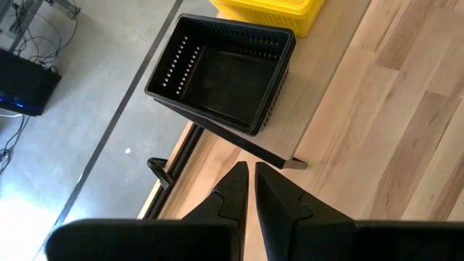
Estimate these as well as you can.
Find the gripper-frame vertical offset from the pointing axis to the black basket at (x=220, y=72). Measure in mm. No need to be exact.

Up: 21 millimetres.

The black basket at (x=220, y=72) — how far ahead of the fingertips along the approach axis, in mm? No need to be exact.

About 250 millimetres.

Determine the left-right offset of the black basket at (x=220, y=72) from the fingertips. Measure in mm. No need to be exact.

Left: 30 millimetres.

